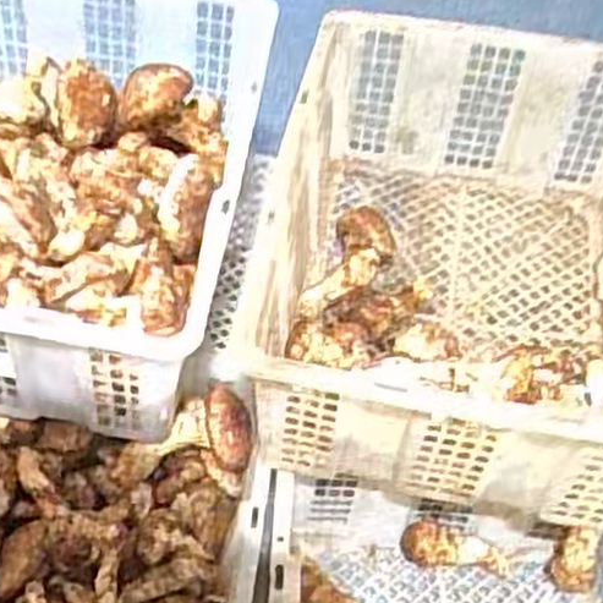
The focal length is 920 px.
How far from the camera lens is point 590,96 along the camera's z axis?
968 mm

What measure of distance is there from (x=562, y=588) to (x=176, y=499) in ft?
1.258

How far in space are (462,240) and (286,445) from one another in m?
0.352

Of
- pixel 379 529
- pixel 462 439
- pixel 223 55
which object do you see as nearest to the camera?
pixel 462 439

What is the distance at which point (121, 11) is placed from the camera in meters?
0.969

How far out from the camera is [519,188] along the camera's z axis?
103.0 cm

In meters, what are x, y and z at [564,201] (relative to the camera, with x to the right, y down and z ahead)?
(0.278, -0.104, 1.020)

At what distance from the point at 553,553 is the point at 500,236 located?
327mm

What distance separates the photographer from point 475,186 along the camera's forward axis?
3.377ft

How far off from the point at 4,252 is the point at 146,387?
17.5 cm

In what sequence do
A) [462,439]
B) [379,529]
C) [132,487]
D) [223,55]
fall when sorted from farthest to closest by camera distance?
[223,55] > [379,529] > [132,487] > [462,439]

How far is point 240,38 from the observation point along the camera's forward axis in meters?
0.983

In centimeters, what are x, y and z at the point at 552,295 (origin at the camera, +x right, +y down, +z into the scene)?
(24.8, -0.4, 94.2)

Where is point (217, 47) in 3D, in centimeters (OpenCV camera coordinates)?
(-8.9, -26.1, 97.8)

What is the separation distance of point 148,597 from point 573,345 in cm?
45.5

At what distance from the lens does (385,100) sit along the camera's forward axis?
3.302ft

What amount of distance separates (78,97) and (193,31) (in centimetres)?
15.4

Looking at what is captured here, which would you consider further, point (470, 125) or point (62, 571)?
point (470, 125)

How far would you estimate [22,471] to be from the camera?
74.7 cm

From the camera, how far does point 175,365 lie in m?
0.674

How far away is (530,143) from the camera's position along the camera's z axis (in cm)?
101.1

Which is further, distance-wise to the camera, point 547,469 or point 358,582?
point 358,582

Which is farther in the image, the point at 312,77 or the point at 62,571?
the point at 312,77
